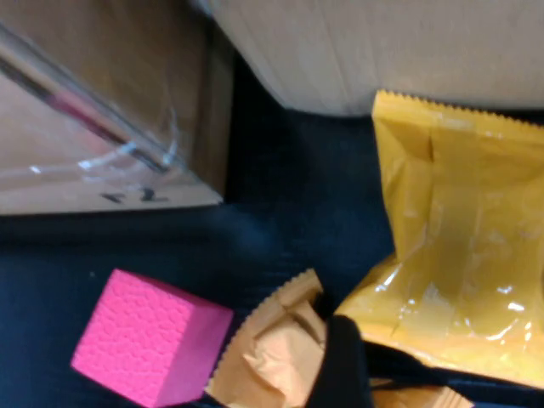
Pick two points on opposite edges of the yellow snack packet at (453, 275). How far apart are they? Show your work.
Actual span ≈ 9.4 cm
Edges: (437, 366), (482, 112)
Span in the image = √((482 − 437)² + (366 − 112)²) = 258 px
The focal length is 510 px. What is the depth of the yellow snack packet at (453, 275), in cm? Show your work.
Depth = focal length × actual span / span in the image = 510 × 9.4 / 258 = 18.6 cm
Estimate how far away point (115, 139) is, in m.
0.173
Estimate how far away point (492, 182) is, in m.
0.187
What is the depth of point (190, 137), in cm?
20.9
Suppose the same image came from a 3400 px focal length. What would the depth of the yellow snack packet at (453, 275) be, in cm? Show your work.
Depth = focal length × actual span / span in the image = 3400 × 9.4 / 258 = 123.9 cm
